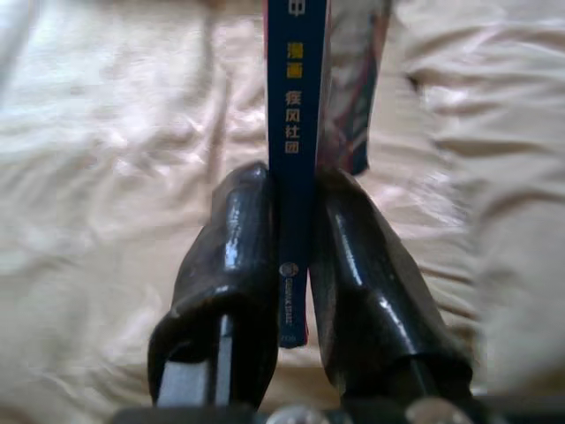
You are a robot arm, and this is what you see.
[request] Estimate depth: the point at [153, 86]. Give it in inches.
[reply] Approx. 18.5 in.
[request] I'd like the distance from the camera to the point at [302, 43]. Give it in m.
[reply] Approx. 0.064 m.
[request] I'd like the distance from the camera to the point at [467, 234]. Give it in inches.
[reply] Approx. 13.3 in.
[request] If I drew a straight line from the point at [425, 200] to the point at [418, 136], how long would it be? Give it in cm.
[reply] Approx. 8.9 cm.
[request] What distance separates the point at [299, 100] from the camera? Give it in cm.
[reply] Approx. 6.9 cm.
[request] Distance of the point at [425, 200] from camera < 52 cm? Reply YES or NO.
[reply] YES.
